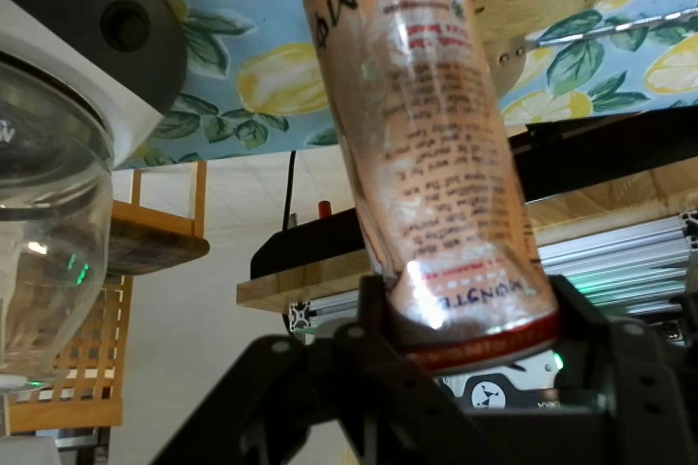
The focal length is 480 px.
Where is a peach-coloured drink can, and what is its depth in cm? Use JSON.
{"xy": [446, 228], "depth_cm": 13.8}
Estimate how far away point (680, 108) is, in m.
0.428
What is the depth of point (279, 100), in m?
0.343
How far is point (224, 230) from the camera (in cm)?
264.7
